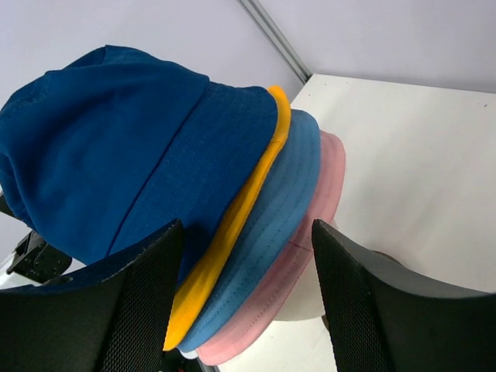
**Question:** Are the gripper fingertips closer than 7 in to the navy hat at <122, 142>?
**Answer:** yes

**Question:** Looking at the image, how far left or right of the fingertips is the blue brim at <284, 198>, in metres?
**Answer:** right by 0.019 m

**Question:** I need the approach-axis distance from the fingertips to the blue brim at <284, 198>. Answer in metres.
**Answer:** around 0.018 m

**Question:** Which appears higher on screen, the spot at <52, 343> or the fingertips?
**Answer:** the fingertips

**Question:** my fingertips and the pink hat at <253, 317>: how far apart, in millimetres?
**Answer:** around 59 mm

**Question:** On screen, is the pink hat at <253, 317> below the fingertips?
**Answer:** yes

